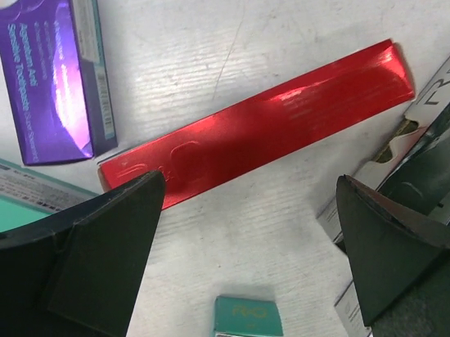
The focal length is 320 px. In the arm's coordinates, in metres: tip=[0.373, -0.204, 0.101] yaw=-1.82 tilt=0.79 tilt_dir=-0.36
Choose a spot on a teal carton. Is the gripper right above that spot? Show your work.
Teal carton: pixel (239, 316)
Where the gripper would land: (245, 167)
Offset right in the image ≈ -0.003 m
Offset up in the image ≈ -0.112 m
Image right, in the arm's axes = (cos(yaw), sin(yaw)) = (cos(-1.82), sin(-1.82)) = (-0.247, -0.969)
Image up, in the arm's axes = (-sin(yaw), cos(yaw)) = (0.969, -0.247)
Move = offset right × image right + offset up × image up = -0.003 × (-0.247, -0.969) + (-0.112) × (0.969, -0.247) = (-0.108, 0.031) m
New position = tip + move = (0.373, -0.204) + (-0.108, 0.031) = (0.265, -0.173) m
Distance to move = √((-0.108)² + 0.031²) = 0.112 m
Lined up (within 0.02 m)? 0.112 ≥ 0.02, so no
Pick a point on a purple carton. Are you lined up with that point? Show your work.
Purple carton: pixel (51, 52)
Where the gripper would land: (245, 167)
Offset right in the image ≈ -0.103 m
Offset up in the image ≈ 0.063 m
Image right, in the arm's axes = (cos(yaw), sin(yaw)) = (cos(-1.82), sin(-1.82)) = (-0.247, -0.969)
Image up, in the arm's axes = (-sin(yaw), cos(yaw)) = (0.969, -0.247)
Move = offset right × image right + offset up × image up = -0.103 × (-0.247, -0.969) + 0.063 × (0.969, -0.247) = (0.086, 0.084) m
New position = tip + move = (0.373, -0.204) + (0.086, 0.084) = (0.459, -0.120) m
Distance to move = √(0.086² + 0.084²) = 0.120 m
Lined up (within 0.02 m)? 0.120 ≥ 0.02, so no
